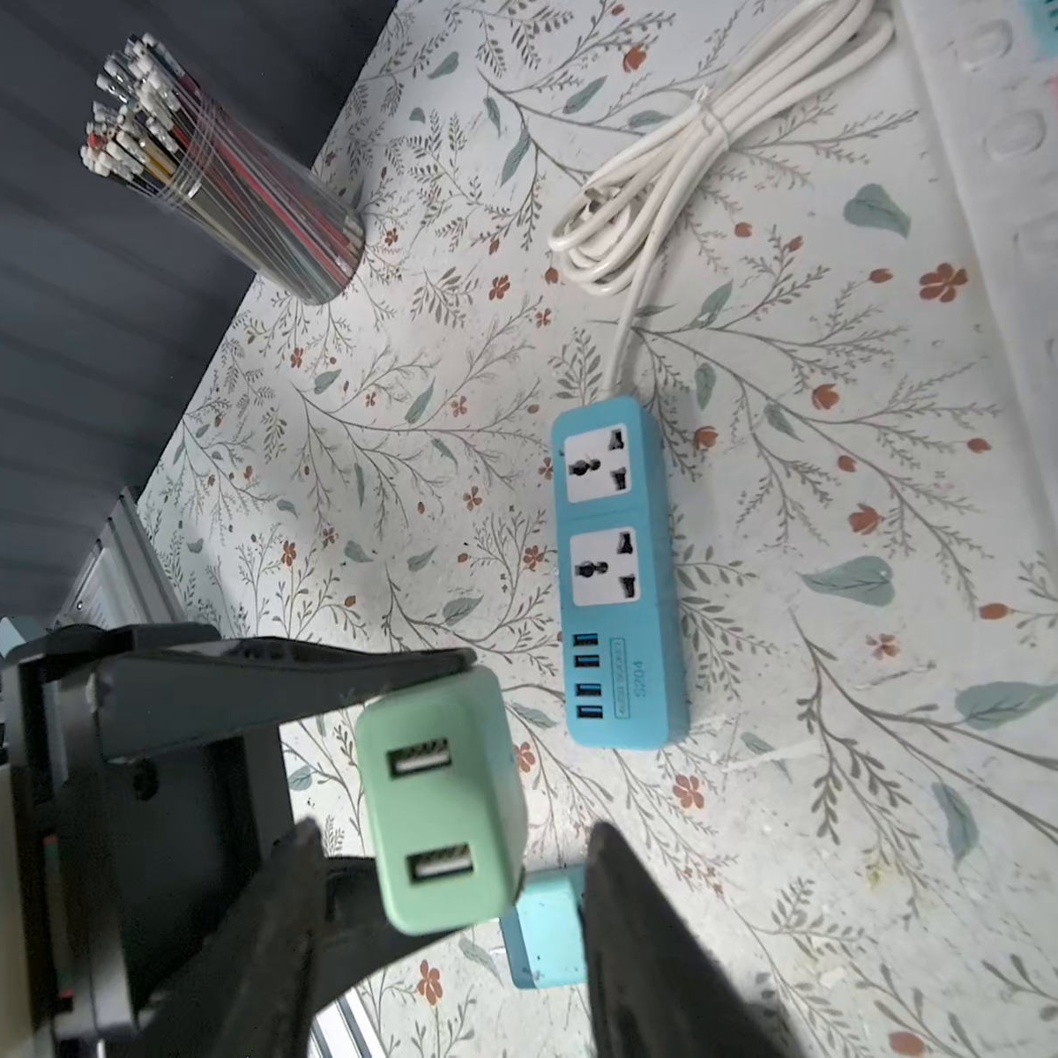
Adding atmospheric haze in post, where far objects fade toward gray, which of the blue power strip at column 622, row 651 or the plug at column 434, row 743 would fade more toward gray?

The blue power strip

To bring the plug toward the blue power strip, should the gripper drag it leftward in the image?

No

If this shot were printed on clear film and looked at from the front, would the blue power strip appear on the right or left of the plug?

Right

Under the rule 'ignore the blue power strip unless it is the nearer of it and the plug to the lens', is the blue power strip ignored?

Yes

